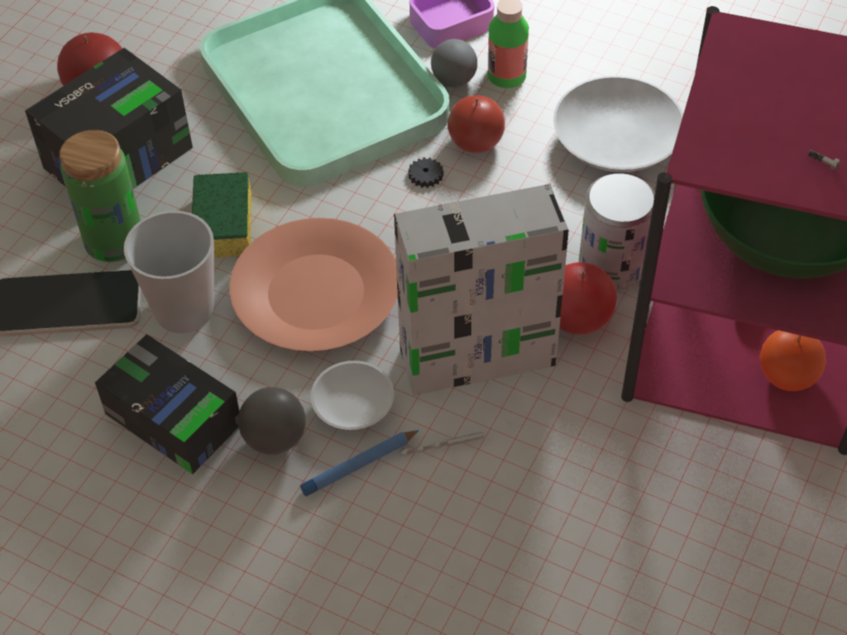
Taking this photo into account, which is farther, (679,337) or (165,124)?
(165,124)

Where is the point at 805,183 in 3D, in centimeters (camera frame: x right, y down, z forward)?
(32.0, -11.3, 122.6)

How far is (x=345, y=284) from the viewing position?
1.58 metres

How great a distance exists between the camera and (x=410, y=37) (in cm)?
182.7

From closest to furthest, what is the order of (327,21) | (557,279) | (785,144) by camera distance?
1. (785,144)
2. (557,279)
3. (327,21)

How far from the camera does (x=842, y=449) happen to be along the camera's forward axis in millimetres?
1442

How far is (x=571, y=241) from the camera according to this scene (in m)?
1.62

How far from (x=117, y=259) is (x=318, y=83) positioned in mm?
349

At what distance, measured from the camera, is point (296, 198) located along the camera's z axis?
5.462 ft

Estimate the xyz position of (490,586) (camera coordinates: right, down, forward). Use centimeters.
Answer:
(6.3, 25.2, 136.5)

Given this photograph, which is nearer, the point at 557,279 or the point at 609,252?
the point at 557,279

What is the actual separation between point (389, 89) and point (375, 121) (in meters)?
0.06

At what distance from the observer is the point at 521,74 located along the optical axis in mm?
1760

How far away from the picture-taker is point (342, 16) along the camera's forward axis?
184.7 cm

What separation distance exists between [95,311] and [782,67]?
74.9 centimetres

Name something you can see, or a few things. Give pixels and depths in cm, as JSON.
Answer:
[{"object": "jar", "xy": [99, 193], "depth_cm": 151.7}, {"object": "ball", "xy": [271, 421], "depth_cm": 140.8}]

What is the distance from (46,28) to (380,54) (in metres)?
0.43

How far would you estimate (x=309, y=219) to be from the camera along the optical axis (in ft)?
5.31
